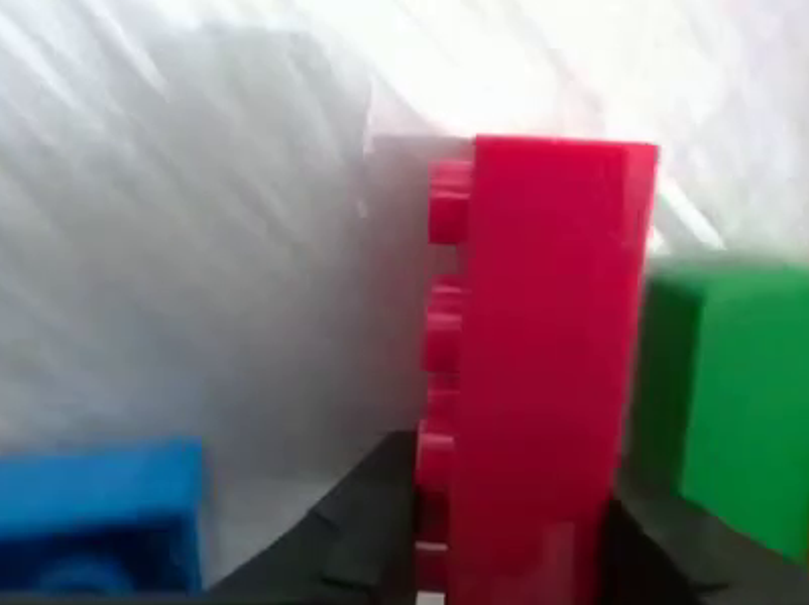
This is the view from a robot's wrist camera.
Operator: Reading the picture like a line of English text, which of the red brick at (539, 347) or the blue block at (55, 513) would you reach last?
Robot: the red brick
Operator: To keep the blue block at (55, 513) in view, which half of the photo should you cover, the left or right?
Robot: right
Operator: If the photo were rotated 360 degrees, which side would the red brick at (539, 347) end up on, right or left?
Robot: right
